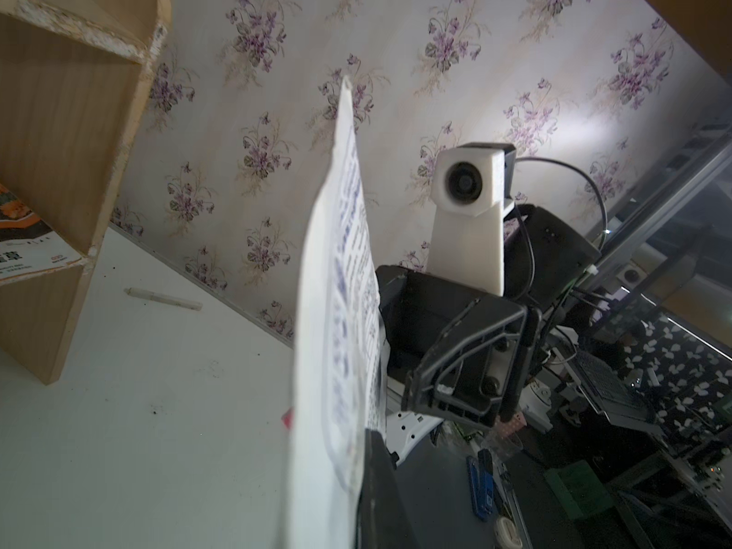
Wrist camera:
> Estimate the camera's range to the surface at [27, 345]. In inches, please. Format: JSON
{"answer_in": 15.5}
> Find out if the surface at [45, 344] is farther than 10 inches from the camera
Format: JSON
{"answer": true}
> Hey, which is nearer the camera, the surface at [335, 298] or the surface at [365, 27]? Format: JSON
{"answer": "surface at [335, 298]"}
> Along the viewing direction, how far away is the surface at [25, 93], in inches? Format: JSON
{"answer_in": 11.6}
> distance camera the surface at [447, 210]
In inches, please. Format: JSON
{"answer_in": 7.4}
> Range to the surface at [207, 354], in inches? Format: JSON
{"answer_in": 23.2}
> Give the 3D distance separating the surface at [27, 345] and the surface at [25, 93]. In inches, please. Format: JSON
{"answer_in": 11.4}
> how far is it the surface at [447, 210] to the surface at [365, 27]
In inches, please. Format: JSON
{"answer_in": 23.1}
